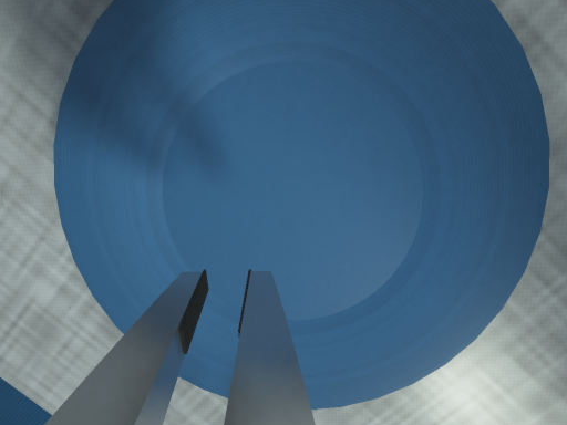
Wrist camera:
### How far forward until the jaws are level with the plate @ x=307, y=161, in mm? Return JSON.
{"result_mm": 46}

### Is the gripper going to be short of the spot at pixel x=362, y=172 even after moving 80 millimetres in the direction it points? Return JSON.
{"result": false}

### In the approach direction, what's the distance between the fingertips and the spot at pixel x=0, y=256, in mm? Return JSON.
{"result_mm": 53}

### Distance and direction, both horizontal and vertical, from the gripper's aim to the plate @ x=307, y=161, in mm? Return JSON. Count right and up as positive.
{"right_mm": 30, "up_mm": 31}

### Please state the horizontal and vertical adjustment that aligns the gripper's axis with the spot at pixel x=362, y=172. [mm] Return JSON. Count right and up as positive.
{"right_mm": 55, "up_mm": 27}

